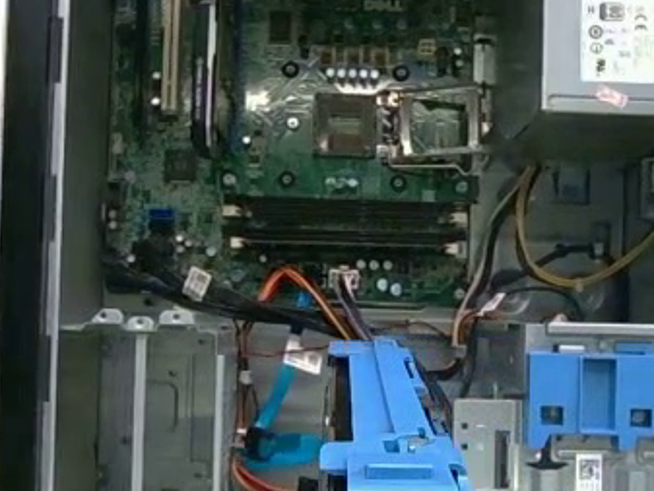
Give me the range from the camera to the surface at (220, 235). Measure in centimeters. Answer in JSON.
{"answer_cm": 51.6}
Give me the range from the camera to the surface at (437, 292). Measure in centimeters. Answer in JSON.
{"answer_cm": 51.5}
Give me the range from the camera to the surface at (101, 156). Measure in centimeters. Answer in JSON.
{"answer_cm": 50.6}
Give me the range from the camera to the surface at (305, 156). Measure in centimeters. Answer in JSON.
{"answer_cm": 52.4}
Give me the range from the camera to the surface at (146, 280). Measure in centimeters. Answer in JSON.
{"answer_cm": 46.2}
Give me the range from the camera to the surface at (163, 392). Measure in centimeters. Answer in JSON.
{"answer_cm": 52.4}
